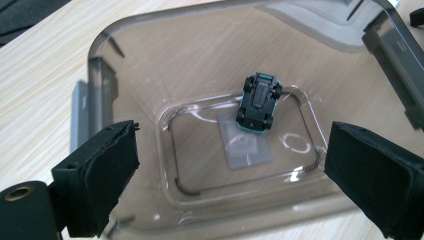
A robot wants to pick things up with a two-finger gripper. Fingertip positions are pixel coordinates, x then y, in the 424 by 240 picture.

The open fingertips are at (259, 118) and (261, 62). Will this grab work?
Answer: No

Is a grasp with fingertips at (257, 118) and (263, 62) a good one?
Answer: No

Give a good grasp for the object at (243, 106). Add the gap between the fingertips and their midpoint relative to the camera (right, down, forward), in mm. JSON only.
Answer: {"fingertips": [[228, 113], [279, 129]], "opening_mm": 64, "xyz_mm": [50, 1, 264]}

